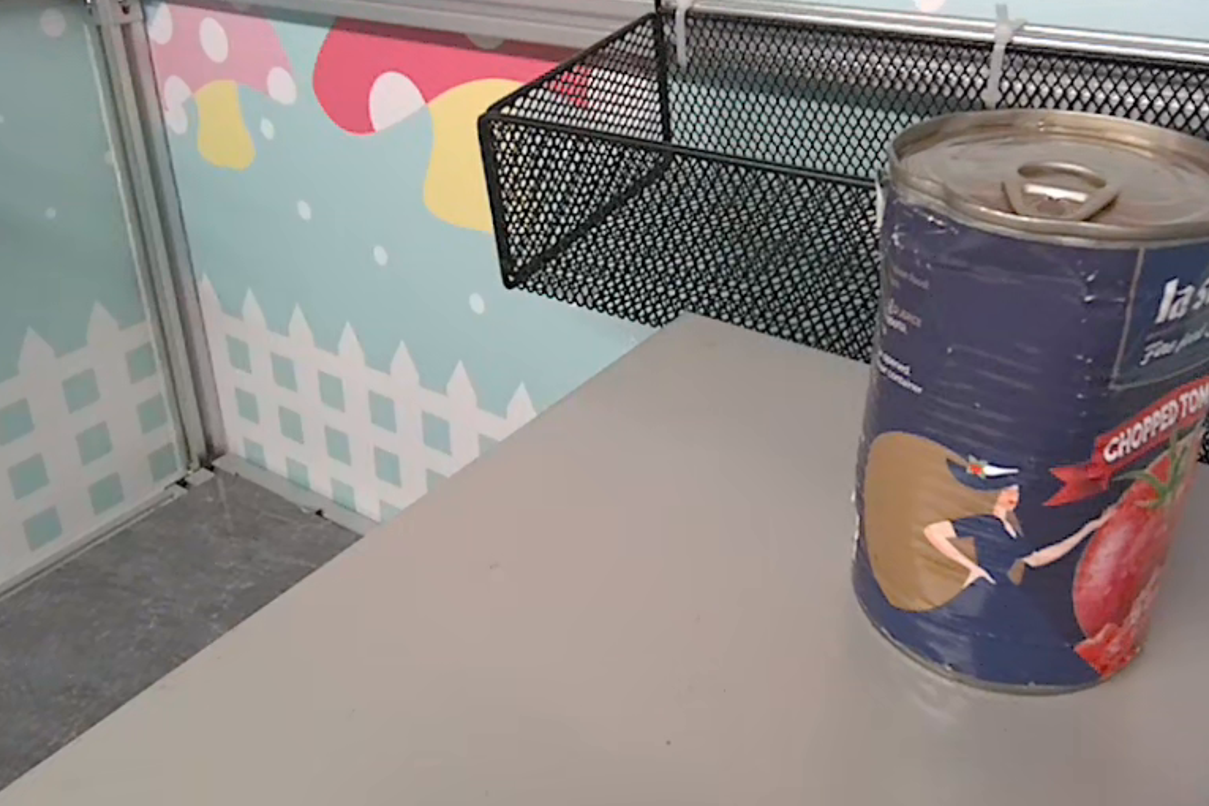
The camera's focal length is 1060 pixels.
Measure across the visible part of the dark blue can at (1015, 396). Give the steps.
Real size ≈ 7.0 cm
Endpoints: (870, 377), (1202, 422)
Size in pixels = sqrt((1202 - 870)^2 + (422 - 377)^2) = 335 px
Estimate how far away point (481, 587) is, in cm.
27.5
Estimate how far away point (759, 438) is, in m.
0.335
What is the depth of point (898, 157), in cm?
22.9
